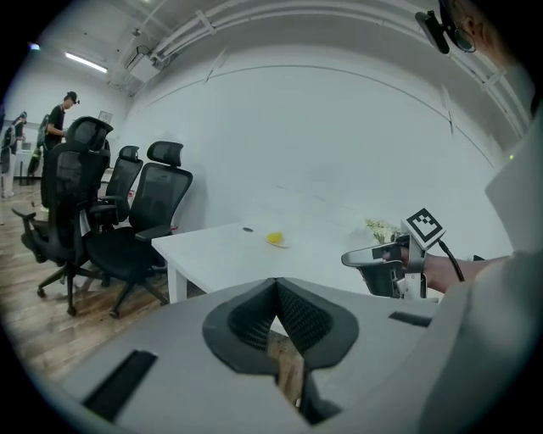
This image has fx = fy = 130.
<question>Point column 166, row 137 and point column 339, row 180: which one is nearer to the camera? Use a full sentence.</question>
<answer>Between point column 166, row 137 and point column 339, row 180, the lens is nearest to point column 339, row 180.</answer>
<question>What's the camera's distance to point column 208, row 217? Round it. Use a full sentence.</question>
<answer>Point column 208, row 217 is at a depth of 100 cm.</answer>
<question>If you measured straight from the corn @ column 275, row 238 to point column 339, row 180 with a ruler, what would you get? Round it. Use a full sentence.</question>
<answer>The real-world distance between the corn @ column 275, row 238 and point column 339, row 180 is approximately 53 cm.</answer>
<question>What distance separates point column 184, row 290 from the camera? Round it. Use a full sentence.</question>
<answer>The camera sees point column 184, row 290 at a depth of 39 cm.</answer>
